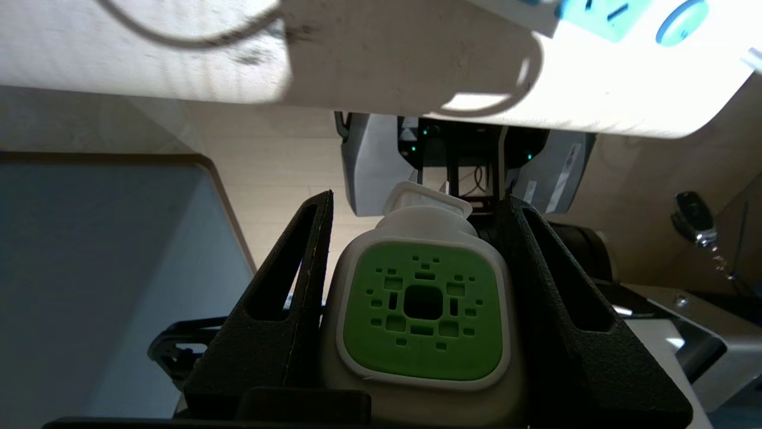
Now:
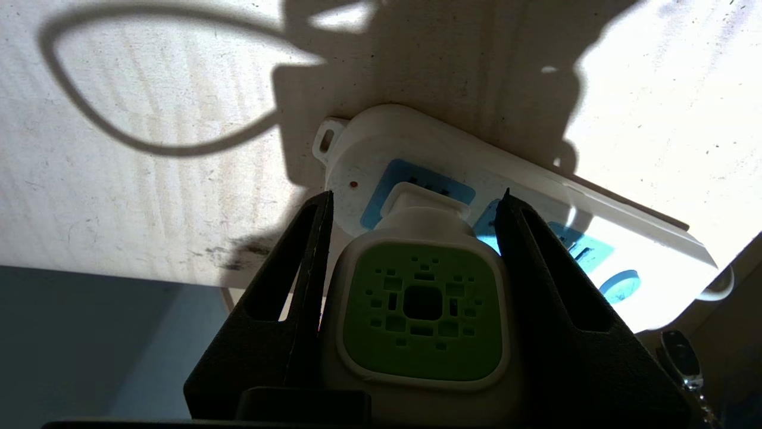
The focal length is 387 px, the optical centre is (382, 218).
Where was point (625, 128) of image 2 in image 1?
out of view
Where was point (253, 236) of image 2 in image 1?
[272, 12]
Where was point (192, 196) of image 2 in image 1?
out of view
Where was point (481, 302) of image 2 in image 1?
on the gripper
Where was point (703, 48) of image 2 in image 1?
out of view
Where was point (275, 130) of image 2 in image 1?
out of view
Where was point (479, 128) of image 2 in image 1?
out of view
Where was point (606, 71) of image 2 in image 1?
out of view
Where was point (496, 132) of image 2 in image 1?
out of view
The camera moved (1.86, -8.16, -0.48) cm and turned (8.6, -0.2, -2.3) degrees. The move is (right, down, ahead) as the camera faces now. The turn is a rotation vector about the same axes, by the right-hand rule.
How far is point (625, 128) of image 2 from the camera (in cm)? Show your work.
In image 1: out of view, so can't triangulate
Estimated depth ~ 16.1 cm
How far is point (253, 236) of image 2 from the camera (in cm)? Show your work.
In image 1: (272, 12)
Lens distortion: small
Corrected for the turn = (272, 12) rotated by (-8.6, 0.2, 2.3) degrees = (287, 78)
Parallax in y = 78 - 236 = -158 px
Pixels from centre = 78 - 218 = -140 px
Depth = (focal length * move down - pixels from centre * move ahead) / parallax = (387 * (-8.16) - (-140) * (-0.48)) / (-158) = (-3157.92 - 67.2) / (-158) = -3225.12 / (-158) = 20.4 cm
